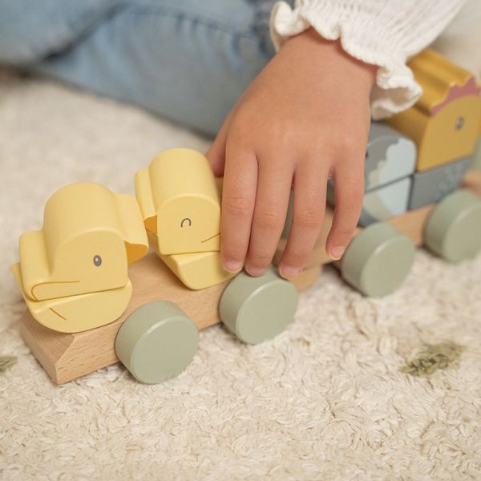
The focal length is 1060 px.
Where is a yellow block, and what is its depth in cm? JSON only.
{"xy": [82, 258], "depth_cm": 44.0}
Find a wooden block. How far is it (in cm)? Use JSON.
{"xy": [102, 338], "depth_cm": 46.1}
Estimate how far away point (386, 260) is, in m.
0.520
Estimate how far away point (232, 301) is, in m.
0.482
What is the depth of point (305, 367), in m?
0.484
